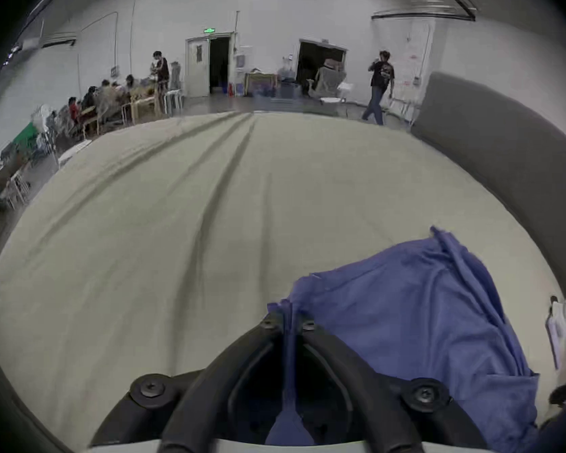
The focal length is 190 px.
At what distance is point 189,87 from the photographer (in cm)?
463.3

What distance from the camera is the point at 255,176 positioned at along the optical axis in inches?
14.42

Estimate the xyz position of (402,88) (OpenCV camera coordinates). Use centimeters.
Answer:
(445.2, -525.5, 508.5)

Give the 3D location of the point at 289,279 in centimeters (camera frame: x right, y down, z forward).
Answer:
(0.7, 6.1, 21.5)

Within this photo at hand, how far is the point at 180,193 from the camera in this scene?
312mm

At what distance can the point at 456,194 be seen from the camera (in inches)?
17.47

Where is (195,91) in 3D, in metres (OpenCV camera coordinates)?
(-2.862, -4.333, 4.796)

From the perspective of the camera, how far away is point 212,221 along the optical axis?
27.0 centimetres

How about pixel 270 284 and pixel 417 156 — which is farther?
pixel 417 156

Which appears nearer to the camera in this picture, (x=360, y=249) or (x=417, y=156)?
(x=360, y=249)

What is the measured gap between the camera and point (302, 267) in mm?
228

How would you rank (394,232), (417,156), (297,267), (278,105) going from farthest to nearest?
(278,105), (417,156), (394,232), (297,267)

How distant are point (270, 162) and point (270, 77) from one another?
6.000 meters

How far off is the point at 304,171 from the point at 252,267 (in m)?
0.256

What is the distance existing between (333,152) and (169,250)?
18.32 inches

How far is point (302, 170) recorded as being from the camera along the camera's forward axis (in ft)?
1.322

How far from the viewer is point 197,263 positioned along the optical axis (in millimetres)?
217

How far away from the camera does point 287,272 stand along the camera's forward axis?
22.1cm

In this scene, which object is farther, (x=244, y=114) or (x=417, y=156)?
(x=244, y=114)

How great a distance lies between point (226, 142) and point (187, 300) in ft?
1.456

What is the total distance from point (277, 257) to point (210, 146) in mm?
389

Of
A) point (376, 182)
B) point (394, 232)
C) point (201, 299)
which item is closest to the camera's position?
point (201, 299)

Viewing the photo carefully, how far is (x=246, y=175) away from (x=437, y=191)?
51.6 centimetres
